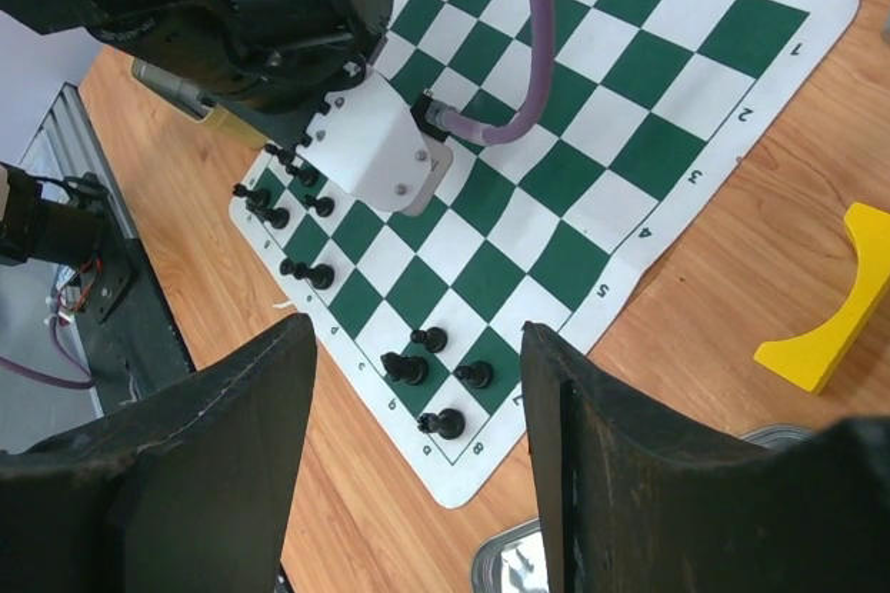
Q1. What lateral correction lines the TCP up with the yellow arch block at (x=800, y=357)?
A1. 14.8cm to the right

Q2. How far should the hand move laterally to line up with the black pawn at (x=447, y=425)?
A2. 1.0cm to the right

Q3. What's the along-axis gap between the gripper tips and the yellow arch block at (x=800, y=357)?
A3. 4.2cm

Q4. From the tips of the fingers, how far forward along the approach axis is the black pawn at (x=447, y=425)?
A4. 6.5cm

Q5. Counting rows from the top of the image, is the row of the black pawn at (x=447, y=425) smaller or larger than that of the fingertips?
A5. larger

